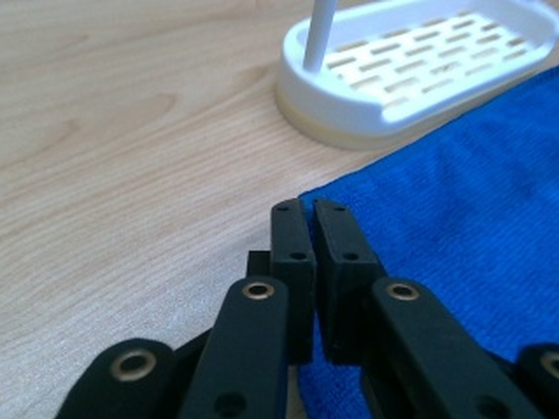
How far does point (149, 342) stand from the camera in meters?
0.06

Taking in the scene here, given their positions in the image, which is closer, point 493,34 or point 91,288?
point 91,288

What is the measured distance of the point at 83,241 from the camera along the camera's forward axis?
0.403 ft

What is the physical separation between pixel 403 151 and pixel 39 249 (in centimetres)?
14.0

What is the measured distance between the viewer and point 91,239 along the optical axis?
124 mm

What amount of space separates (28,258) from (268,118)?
10.7 cm

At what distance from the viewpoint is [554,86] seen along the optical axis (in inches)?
7.86

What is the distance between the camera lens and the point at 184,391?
6.1 centimetres

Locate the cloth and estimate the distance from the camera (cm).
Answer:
(512, 202), 15.3 cm

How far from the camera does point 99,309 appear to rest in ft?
0.36

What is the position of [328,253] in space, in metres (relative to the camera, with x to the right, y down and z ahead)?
(0.010, 0.009, 0.080)

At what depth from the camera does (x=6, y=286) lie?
0.11 metres

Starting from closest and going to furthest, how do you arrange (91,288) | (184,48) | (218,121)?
(91,288), (218,121), (184,48)

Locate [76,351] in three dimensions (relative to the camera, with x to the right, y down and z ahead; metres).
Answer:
(-0.056, 0.039, 0.103)

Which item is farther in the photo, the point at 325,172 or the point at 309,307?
the point at 325,172

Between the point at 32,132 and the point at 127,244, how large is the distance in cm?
6.8

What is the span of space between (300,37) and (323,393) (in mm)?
144

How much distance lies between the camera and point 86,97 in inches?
6.45
